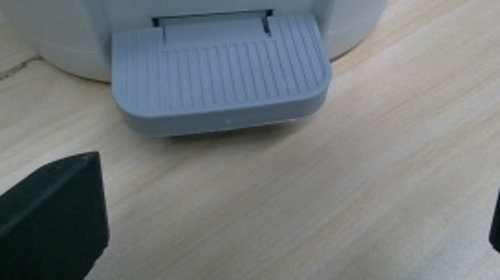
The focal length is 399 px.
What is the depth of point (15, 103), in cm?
15.0
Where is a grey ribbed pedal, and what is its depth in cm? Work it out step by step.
Position in the image: (220, 76)
Endpoints: (113, 81), (328, 63)
Size in the image = √((328 - 113)² + (81 - 63)²) = 216 px
True size ≈ 6.7 cm
Distance = focal length · true size / size in the image = 399 · 6.7 / 216 = 12.4 cm
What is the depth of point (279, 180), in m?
0.14
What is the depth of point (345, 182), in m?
0.14
